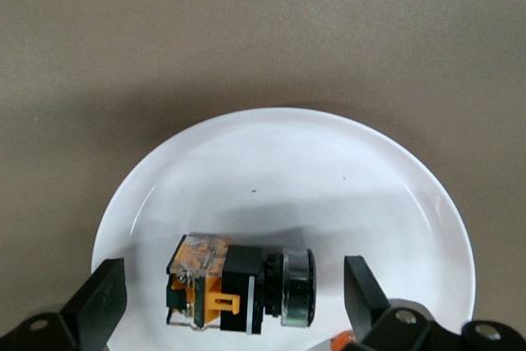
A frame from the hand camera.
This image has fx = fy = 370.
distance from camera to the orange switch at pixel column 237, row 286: 17 centimetres
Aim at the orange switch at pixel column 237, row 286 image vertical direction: Down
